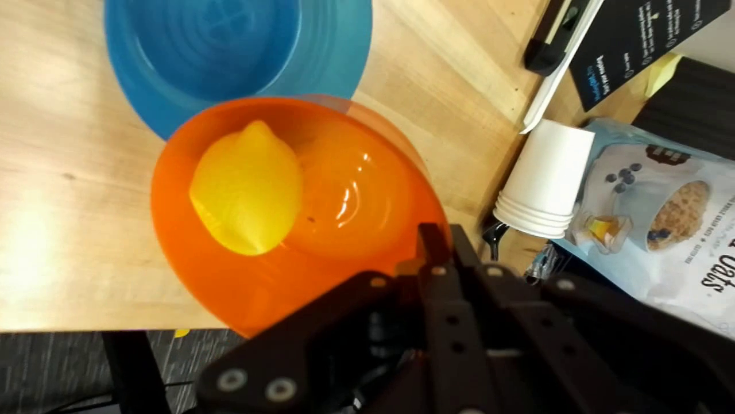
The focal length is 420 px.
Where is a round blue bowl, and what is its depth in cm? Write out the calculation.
Position in the image: (229, 54)
Endpoints: (113, 70), (363, 70)
Apparent size = 363 - 113 = 250 px
True size ≈ 13.1 cm
Depth = focal length × true size / apparent size = 420 × 13.1 / 250 = 22.0 cm
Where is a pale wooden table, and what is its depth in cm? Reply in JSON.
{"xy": [64, 229], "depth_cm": 21.7}
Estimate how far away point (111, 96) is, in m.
0.199
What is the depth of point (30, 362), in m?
1.172
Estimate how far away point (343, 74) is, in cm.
25.2
